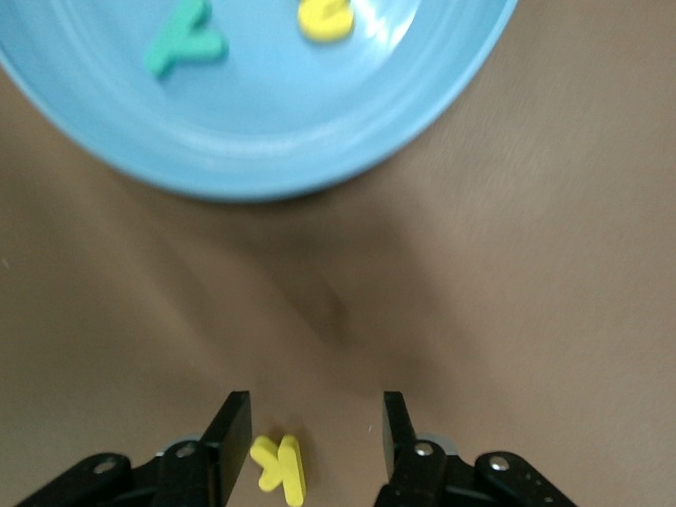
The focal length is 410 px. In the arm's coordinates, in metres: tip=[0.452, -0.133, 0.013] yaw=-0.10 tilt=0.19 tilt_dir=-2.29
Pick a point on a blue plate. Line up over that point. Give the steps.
Blue plate: pixel (287, 116)
Going straight down, the gripper lands at: (324, 380)
Error right in the image: about -0.010 m
Error up in the image: about 0.115 m
Image right, in the arm's axes = (cos(yaw), sin(yaw)) = (cos(-0.10), sin(-0.10)) = (0.995, -0.100)
Image up, in the arm's axes = (-sin(yaw), cos(yaw)) = (0.100, 0.995)
Move = error right * image right + error up * image up = -0.010 * (0.995, -0.100) + 0.115 * (0.100, 0.995) = (0.002, 0.115) m
Goal = tip + move = (0.452, -0.133) + (0.002, 0.115) = (0.454, -0.018) m
Length of the move = sqrt(0.002^2 + 0.115^2) = 0.115 m
Lined up to begin with (within 0.02 m)? 0.115 >= 0.02, so no
